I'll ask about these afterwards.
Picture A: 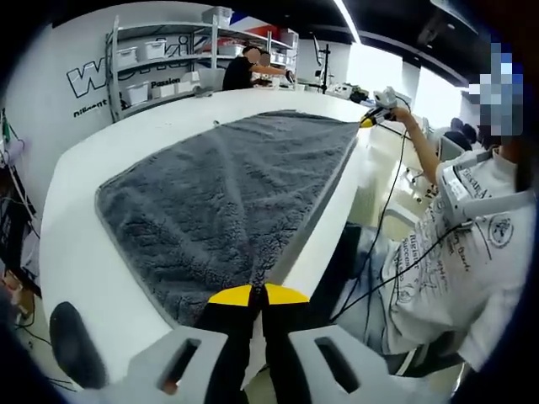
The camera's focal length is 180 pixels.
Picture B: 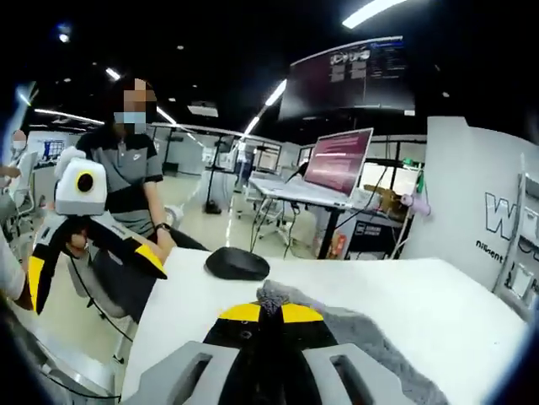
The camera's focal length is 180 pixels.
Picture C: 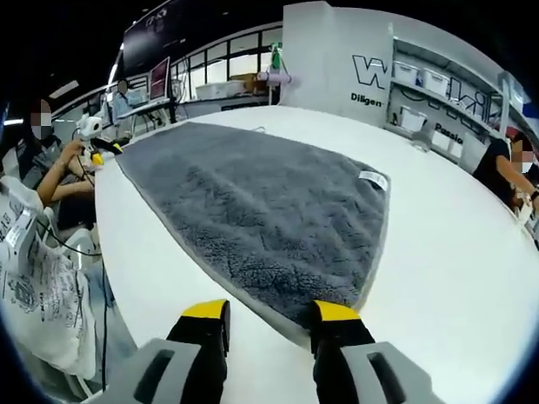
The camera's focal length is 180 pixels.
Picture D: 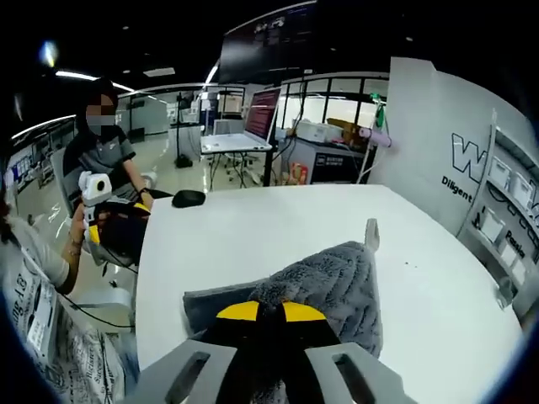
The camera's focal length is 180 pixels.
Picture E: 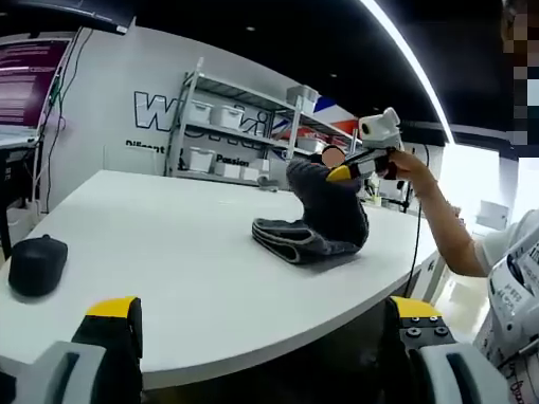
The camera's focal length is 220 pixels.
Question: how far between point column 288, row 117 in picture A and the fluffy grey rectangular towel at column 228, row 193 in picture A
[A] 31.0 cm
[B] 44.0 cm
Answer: [B] 44.0 cm

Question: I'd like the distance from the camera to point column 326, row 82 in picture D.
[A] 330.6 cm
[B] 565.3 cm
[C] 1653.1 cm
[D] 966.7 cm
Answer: [A] 330.6 cm

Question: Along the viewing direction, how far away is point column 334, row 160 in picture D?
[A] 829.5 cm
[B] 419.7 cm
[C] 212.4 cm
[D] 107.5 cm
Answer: [C] 212.4 cm

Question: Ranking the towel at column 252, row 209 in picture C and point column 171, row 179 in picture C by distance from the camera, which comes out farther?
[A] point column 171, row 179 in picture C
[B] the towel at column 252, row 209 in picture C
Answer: [A] point column 171, row 179 in picture C

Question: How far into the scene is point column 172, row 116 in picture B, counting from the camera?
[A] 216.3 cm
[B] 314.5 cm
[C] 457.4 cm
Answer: [C] 457.4 cm

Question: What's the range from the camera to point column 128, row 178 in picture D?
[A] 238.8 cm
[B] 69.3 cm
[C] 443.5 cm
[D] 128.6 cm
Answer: [B] 69.3 cm

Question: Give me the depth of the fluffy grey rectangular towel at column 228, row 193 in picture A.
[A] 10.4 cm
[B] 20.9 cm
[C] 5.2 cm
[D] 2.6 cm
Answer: [B] 20.9 cm

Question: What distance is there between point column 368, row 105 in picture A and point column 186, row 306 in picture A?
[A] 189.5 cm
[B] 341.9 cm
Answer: [B] 341.9 cm

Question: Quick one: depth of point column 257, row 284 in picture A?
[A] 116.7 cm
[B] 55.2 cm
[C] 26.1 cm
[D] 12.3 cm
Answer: [D] 12.3 cm

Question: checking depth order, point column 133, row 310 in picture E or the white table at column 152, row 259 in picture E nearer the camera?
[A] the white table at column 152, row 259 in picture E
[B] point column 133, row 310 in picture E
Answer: [B] point column 133, row 310 in picture E

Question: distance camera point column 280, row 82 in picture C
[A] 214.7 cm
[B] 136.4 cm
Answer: [A] 214.7 cm

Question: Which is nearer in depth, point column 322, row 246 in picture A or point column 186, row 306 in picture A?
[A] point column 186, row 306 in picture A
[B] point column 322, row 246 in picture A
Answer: [A] point column 186, row 306 in picture A

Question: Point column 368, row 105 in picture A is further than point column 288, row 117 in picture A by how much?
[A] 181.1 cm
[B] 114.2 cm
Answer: [A] 181.1 cm

